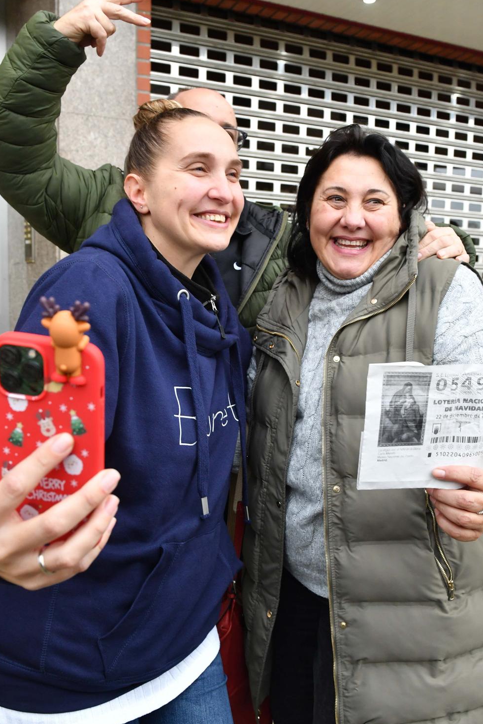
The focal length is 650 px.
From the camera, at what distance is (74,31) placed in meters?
1.82

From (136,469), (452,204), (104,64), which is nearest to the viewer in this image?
(136,469)

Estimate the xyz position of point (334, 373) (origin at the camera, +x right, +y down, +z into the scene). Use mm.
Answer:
(235, 29, 1641)

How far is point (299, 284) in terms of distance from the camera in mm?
1960

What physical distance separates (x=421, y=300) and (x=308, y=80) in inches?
156

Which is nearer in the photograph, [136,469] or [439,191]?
[136,469]

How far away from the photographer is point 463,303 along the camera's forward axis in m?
1.63

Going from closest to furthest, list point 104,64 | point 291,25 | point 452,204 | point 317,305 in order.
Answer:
point 317,305 < point 104,64 < point 291,25 < point 452,204

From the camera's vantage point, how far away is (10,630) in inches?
50.3

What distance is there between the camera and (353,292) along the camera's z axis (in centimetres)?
182

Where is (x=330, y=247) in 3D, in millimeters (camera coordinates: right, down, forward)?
(256, -328, 1861)

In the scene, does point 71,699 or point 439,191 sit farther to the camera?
point 439,191

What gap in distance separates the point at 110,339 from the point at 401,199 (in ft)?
3.46

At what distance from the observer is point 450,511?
139cm

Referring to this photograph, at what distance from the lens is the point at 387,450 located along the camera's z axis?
1.25 metres

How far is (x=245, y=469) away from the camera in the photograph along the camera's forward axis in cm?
176

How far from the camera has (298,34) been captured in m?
4.94

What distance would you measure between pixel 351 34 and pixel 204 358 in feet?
14.6

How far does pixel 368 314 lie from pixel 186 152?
23.6 inches

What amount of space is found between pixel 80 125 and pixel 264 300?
2.59m

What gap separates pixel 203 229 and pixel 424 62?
15.8 ft

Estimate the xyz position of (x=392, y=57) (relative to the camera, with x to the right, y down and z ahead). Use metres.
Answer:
(1.23, -2.49, 5.35)

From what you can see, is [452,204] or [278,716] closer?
[278,716]
